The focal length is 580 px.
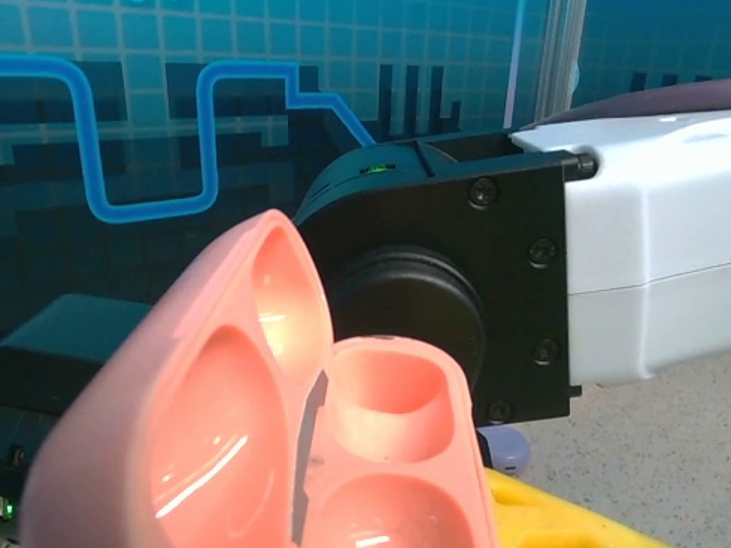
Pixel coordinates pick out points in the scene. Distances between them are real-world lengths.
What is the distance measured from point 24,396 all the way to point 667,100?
0.597 ft

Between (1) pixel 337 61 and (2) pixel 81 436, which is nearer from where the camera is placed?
(2) pixel 81 436

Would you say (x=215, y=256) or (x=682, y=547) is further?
(x=682, y=547)

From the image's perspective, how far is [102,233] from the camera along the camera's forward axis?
571 mm

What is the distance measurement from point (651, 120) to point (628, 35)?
30.74 inches

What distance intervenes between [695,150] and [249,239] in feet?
0.32

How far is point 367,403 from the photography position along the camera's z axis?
85 millimetres

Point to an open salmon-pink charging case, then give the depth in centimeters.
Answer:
(342,530), 5.9 centimeters

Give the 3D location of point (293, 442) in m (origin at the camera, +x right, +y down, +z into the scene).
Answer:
(-0.008, 0.019, 0.065)

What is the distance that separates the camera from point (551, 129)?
150 mm

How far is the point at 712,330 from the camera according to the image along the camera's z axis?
0.13 m

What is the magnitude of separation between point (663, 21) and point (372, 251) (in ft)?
2.72

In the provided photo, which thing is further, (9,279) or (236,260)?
(9,279)

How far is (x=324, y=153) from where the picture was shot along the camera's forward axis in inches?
27.67

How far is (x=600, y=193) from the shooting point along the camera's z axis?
11.3 cm

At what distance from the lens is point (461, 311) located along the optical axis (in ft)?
0.35

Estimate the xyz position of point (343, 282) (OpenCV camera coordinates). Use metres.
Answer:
(-0.004, 0.002, 0.108)

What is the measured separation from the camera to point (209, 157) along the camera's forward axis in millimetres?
618
